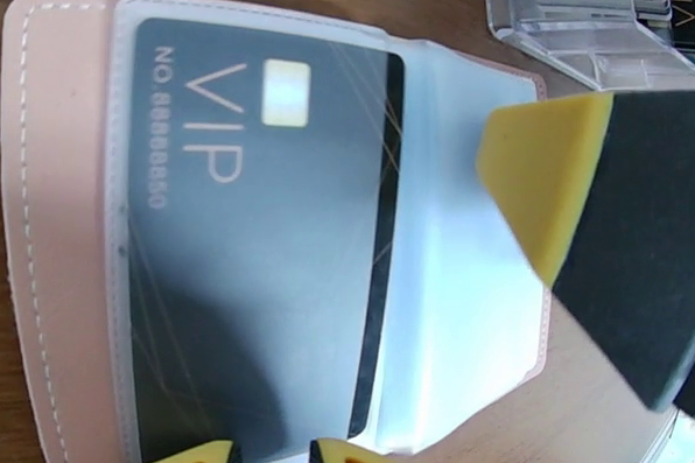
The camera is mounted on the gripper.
How far forward, along the gripper's axis, is the pink card holder at column 57, row 225 from the tips of the jaws in centimeters?
Answer: 0.6 cm
what sideways move puts the gripper in line with the pink card holder at column 57, row 225 in centimeters?
Answer: left by 3.8 cm
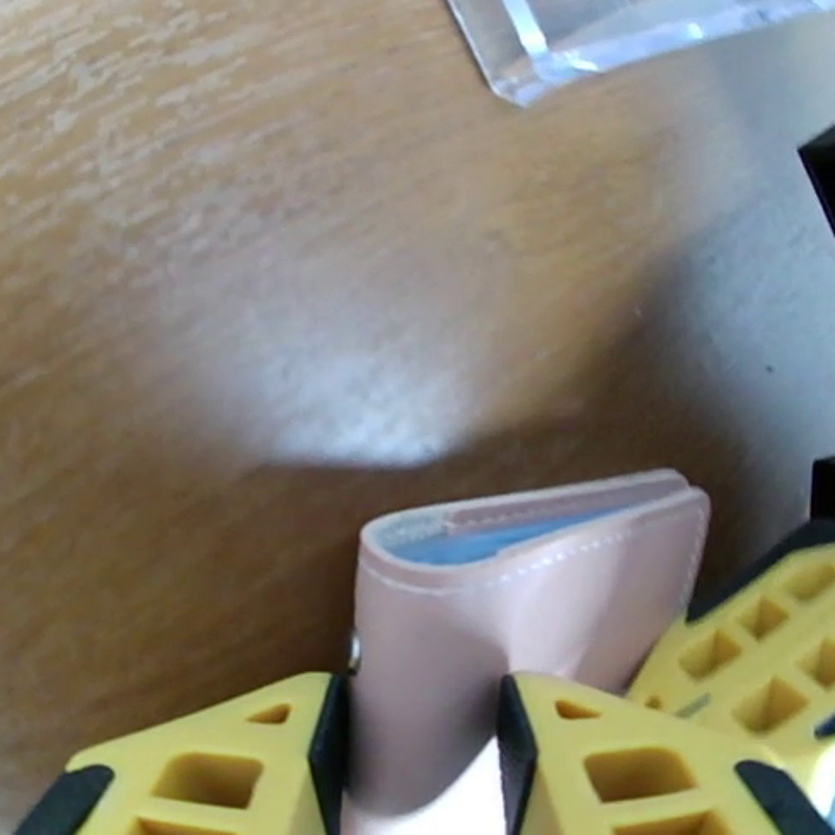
what sideways move puts the gripper in line with the card holder at column 532, row 600 in centimeters?
Answer: right by 1.0 cm
